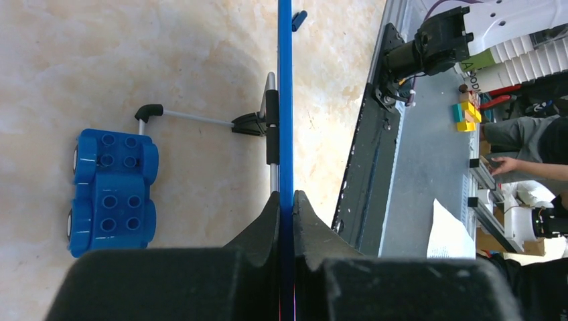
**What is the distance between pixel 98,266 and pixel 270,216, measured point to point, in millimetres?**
In the real scene, pixel 98,266 and pixel 270,216 are separated by 75 mm, point to point.

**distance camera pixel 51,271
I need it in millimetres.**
The estimated depth of pixel 51,271 from the camera is 208 mm.

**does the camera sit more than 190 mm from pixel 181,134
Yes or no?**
yes

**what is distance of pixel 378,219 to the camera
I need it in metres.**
The distance from the camera to pixel 378,219 is 0.493 m.

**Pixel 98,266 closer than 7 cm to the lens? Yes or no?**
yes

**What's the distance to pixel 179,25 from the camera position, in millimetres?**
Pixel 179,25 has a depth from the camera of 297 mm.

